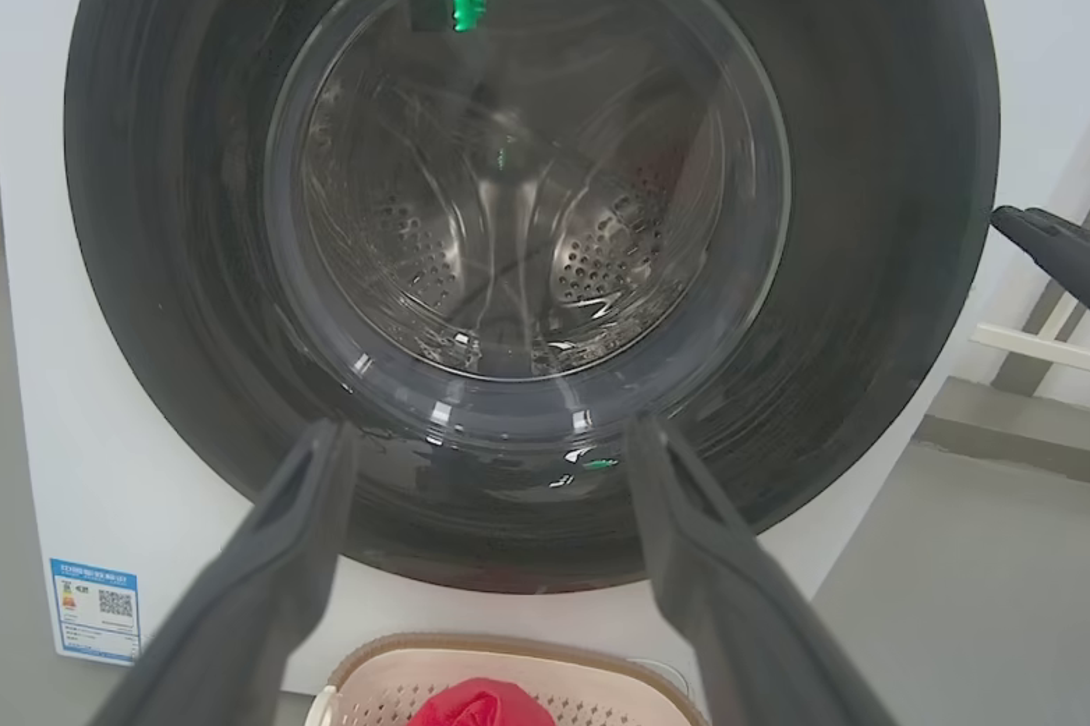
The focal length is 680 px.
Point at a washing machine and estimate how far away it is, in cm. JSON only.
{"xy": [523, 134], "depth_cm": 41.0}
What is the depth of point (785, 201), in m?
0.370
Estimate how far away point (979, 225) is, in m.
0.338
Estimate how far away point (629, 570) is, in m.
0.456
